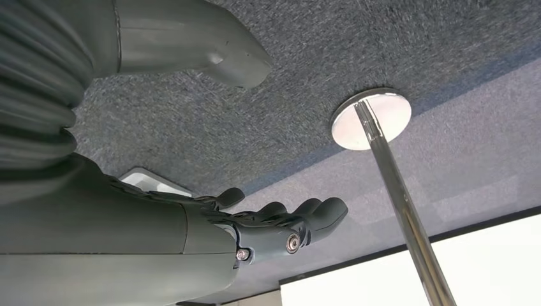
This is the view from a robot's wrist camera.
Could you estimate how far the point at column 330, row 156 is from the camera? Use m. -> I'd say 1.192 m.
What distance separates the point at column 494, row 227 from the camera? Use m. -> About 1.983 m from the camera.
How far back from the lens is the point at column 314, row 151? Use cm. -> Close to 115.3 cm.
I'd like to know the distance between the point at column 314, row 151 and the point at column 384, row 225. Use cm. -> My estimate is 105.5 cm.
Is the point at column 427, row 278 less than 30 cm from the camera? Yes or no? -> no
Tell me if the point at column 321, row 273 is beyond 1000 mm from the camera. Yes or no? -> yes
